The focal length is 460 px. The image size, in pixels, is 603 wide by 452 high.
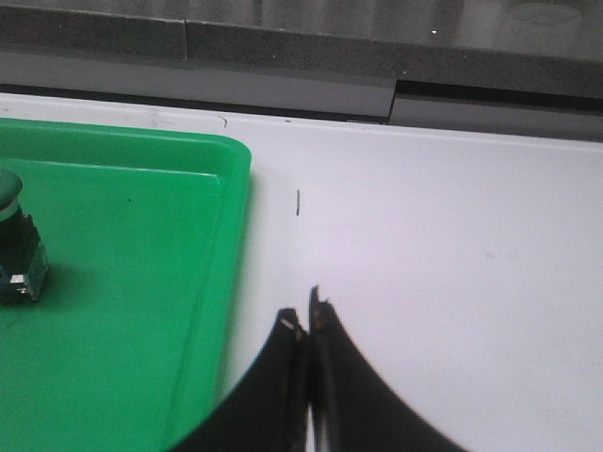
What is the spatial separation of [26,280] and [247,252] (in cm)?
13.7

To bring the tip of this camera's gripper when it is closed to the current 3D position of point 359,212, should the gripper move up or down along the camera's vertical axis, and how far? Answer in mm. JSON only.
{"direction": "up", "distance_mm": 34}

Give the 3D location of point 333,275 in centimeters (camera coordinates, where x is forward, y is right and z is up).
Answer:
(32.6, 2.4, -4.3)

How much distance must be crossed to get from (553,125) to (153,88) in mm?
456

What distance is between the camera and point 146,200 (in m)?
0.373

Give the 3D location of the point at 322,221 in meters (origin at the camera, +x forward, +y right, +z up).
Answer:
(0.375, 0.020, -0.005)

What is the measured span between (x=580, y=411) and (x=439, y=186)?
0.732 feet

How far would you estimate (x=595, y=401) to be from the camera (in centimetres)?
26.2

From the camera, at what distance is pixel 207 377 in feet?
0.736

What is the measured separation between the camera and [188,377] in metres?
0.224

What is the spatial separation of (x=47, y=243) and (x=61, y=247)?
0.035ft

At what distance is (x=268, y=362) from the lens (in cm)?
8.6

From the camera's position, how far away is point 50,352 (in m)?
0.253

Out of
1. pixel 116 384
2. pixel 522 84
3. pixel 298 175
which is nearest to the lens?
pixel 116 384

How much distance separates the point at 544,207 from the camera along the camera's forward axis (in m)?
0.419

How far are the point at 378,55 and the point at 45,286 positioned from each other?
369mm

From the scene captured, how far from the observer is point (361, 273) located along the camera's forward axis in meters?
0.330

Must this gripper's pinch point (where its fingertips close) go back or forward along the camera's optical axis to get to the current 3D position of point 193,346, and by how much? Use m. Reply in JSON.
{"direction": "forward", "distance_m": 0.120}

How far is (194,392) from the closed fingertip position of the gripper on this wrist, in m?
0.125

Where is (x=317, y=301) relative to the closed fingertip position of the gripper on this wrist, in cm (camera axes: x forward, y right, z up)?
(18.5, 1.0, -2.4)

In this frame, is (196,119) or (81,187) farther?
(196,119)

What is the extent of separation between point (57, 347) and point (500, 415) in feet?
0.796

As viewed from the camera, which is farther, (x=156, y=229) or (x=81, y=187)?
(x=81, y=187)

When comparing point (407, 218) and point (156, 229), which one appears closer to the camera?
point (156, 229)

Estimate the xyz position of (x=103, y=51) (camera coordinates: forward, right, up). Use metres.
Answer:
(0.482, -0.201, 0.169)

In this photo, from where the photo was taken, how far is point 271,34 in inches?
18.53

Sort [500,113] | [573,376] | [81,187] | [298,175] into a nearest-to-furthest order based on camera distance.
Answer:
[573,376] → [81,187] → [298,175] → [500,113]
